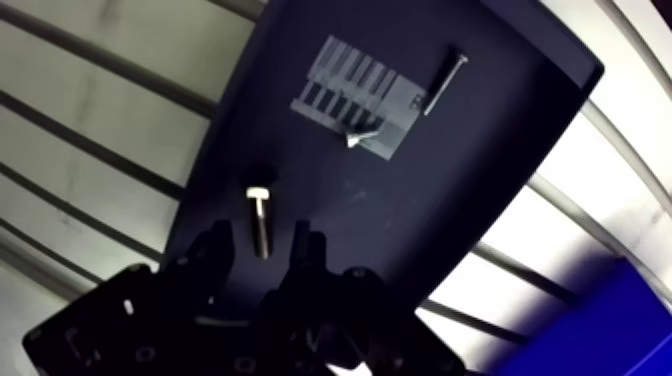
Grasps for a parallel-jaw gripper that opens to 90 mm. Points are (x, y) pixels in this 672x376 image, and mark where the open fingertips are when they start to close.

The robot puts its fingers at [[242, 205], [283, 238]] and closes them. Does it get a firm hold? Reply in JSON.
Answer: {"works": false, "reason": "slips"}

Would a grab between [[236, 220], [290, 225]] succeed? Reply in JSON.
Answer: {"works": true}

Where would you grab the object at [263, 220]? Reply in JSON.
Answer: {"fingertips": [[229, 213], [297, 219]]}

